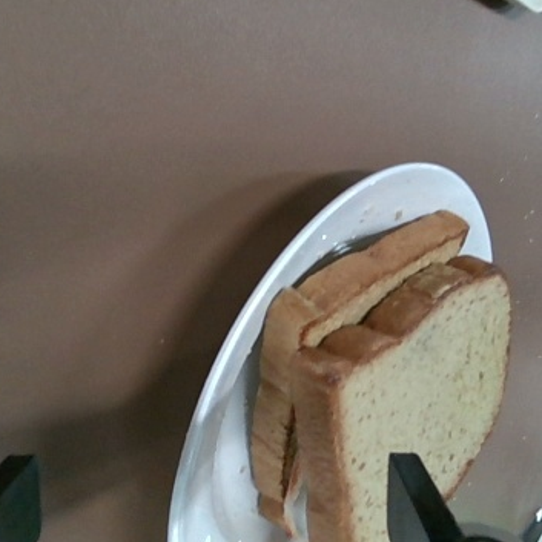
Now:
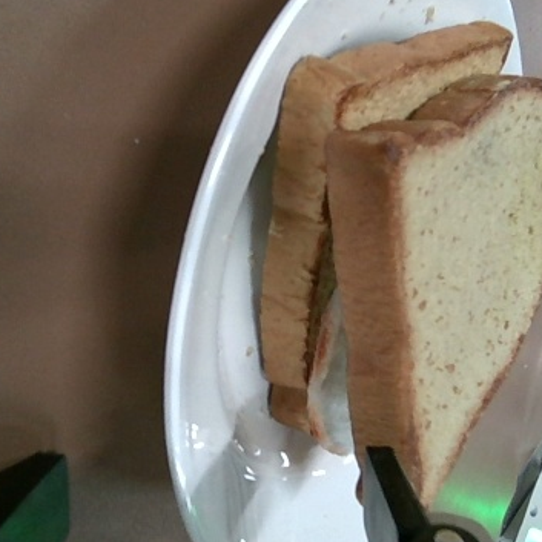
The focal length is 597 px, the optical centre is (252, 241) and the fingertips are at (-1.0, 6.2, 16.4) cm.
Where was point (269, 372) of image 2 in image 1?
[257, 485]
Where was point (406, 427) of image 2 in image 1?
out of view
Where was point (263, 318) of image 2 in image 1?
[253, 448]
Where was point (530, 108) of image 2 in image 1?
[474, 294]
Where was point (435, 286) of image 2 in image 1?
[373, 450]
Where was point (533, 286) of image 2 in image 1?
[484, 418]
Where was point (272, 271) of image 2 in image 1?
[259, 419]
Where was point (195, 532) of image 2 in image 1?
out of view
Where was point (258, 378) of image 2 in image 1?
[250, 487]
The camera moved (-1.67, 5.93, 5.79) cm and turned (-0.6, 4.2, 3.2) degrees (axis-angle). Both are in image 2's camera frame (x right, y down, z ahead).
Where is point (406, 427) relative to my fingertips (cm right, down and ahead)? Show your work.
Match in image 1: out of view, so can't triangulate
Depth ≈ 16.0 cm
Right of the camera = (x - centre x) * depth / focal length = (406 - 252) * 16.0 / 597 = 4.1 cm
Down from the camera = (y - centre y) * depth / focal length = (427 - 241) * 16.0 / 597 = 5.0 cm
From the fingertips = (right, down, depth) - fingertips = (4.1, 5.0, 16.0) - (-1.0, 6.2, 16.4) = (5.1, -1.2, -0.4) cm
Between the fingers? no
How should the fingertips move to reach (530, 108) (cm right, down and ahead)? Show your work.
Match in image 1: (474, 294)
Lens distortion: small
Corrected for the turn = (474, 294) rotated by (0.6, -4.2, -3.2) degrees = (428, 276)
Shift in y = 276 - 108 = 168 px
Pixels from centre = 276 - 241 = 35 px
Depth = (focal length * move down - pixels from centre * move ahead) / shift = (597 * 5.93 - 35 * 5.79) / 168 = (3540.21 - 202.65) / 168 = 3337.56 / 168 = 19.9 cm
Right of the camera = (x - centre x) * depth / focal length = (530 - 252) * 19.9 / 597 = 9.3 cm
Down from the camera = (y - centre y) * depth / focal length = (108 - 241) * 19.9 / 597 = -4.4 cm
From the fingertips = (right, down, depth) - fingertips = (9.3, -4.4, 19.9) - (-1.0, 6.2, 16.4) = (10.3, -10.6, 3.5) cm
Between the fingers? no
